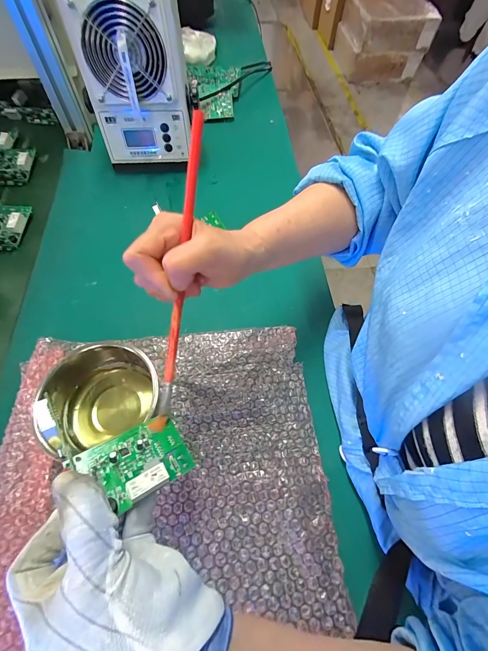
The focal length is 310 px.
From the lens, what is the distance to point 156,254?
229mm

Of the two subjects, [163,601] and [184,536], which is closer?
[163,601]

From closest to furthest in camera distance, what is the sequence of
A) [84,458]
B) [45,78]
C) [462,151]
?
[462,151]
[84,458]
[45,78]

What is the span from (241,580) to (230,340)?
0.257 meters

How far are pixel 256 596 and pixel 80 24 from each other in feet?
2.363

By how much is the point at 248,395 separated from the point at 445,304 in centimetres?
24.8

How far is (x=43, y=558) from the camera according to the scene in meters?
0.199

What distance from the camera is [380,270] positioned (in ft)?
0.885

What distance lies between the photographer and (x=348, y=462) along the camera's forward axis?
33.2 cm

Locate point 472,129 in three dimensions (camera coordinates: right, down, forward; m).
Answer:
(0.149, -0.127, 0.190)

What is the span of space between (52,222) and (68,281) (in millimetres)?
96

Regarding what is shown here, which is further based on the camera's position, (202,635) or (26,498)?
(26,498)

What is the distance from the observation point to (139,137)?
20.61 inches

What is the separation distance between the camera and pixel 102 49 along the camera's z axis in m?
0.431

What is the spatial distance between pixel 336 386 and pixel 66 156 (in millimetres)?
633

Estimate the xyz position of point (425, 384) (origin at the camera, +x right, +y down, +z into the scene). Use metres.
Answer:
(0.118, 0.038, 0.196)

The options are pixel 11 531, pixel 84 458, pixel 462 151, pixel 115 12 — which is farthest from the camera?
pixel 115 12

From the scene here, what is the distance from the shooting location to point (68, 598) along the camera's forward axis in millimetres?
173

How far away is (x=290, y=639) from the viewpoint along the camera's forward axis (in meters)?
0.197

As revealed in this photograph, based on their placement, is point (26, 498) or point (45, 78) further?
point (45, 78)

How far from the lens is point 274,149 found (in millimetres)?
912

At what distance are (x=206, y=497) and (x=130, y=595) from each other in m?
0.172

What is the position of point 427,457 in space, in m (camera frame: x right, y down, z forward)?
(0.119, 0.085, 0.197)
